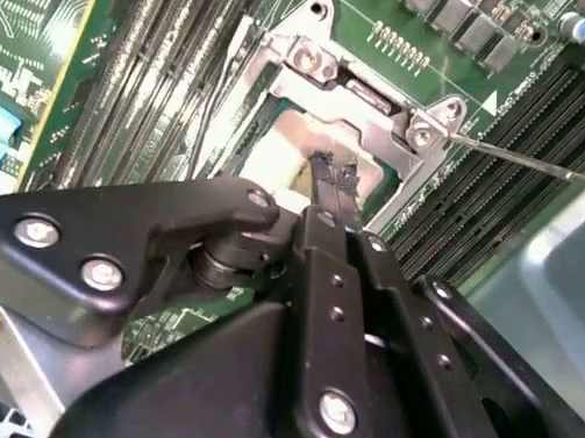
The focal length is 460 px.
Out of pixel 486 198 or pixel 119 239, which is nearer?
pixel 119 239

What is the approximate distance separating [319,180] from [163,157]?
58 mm

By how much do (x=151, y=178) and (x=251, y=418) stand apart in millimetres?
121

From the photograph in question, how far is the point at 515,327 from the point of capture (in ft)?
0.564

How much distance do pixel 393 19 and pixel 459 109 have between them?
0.126ft

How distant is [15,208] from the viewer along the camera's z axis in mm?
71

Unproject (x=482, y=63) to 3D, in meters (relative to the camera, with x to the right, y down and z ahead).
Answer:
(0.060, -0.049, 0.145)

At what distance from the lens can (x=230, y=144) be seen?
6.24 inches

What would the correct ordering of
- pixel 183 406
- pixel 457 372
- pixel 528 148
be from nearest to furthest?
pixel 183 406
pixel 457 372
pixel 528 148

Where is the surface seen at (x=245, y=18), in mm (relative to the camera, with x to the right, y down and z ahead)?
(-14, -61, 140)

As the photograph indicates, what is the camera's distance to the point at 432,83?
152 mm

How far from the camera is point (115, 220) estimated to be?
0.265ft

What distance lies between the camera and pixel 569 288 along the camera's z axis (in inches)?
6.43

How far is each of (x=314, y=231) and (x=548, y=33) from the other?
0.335 ft

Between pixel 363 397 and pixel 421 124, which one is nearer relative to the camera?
pixel 363 397

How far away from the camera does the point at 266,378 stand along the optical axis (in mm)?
71

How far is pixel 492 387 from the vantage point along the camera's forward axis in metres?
0.101

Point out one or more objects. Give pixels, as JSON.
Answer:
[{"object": "thin wire locking lever", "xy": [544, 171]}]
